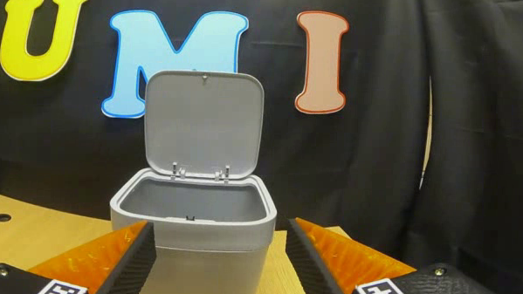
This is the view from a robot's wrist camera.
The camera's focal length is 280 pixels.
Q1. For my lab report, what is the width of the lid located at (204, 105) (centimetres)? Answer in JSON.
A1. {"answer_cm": 18.9}

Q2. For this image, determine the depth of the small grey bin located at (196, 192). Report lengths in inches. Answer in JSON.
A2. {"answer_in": 17.5}

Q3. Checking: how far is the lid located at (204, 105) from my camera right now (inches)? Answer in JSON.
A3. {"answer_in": 17.0}

